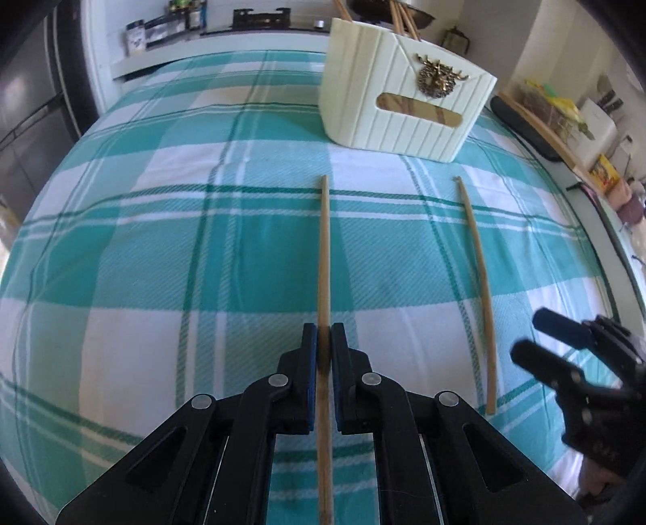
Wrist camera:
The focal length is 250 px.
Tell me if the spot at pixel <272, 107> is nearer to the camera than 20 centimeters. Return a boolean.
False
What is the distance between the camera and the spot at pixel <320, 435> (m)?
About 0.098 meters.
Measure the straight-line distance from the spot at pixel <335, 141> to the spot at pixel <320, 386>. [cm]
About 21.3 centimeters.
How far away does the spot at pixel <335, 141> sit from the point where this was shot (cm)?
About 22.2 centimeters.
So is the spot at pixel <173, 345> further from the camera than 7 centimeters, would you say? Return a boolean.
True
